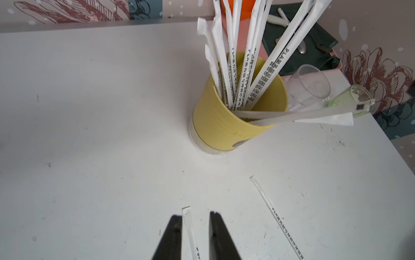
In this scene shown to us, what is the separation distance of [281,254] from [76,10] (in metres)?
0.63

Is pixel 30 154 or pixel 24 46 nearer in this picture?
pixel 30 154

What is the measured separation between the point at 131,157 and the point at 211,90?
0.609 feet

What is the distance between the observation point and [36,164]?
0.27 m

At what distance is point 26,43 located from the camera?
318 millimetres

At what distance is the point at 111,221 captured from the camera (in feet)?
0.90

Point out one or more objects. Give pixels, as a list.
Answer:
- clear glass (309,84)

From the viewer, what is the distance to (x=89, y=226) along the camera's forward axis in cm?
26.3

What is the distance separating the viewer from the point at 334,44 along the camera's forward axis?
0.61 meters

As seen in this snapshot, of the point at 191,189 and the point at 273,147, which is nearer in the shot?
the point at 191,189

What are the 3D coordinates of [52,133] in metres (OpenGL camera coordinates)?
(-0.260, -0.006, -0.284)

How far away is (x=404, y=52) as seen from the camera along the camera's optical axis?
53.2 centimetres

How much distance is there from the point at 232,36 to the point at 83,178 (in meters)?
0.30

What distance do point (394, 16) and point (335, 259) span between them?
0.62 meters

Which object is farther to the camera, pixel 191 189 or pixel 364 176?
pixel 364 176

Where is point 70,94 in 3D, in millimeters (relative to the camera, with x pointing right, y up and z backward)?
(-254, 62, -314)

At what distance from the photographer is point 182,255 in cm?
29.0

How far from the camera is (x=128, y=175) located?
0.991ft
